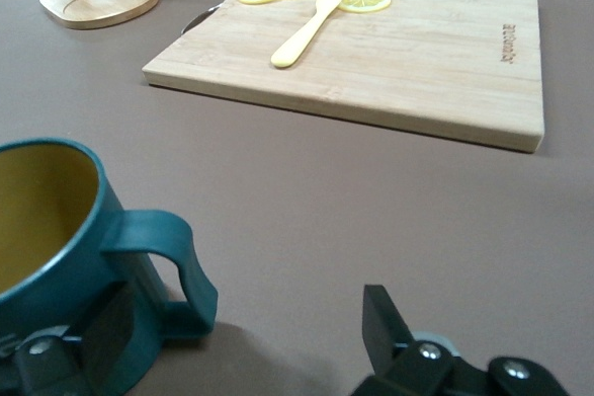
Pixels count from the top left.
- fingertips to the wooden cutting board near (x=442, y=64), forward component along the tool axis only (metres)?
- Roughly 0.167m ahead of the tips.
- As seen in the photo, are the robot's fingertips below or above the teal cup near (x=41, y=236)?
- The robot's fingertips appear below the teal cup near (x=41, y=236) in the photo.
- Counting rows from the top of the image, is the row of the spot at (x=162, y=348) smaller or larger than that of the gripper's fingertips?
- The row number is larger for the spot at (x=162, y=348).
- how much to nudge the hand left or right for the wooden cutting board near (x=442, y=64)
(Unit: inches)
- 5.9in to the right.
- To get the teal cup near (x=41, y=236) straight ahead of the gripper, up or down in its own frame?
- Move up.
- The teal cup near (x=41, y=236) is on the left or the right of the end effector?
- Pretty sure it's left.
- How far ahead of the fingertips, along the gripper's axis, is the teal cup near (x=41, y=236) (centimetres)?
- It's 1.6cm.
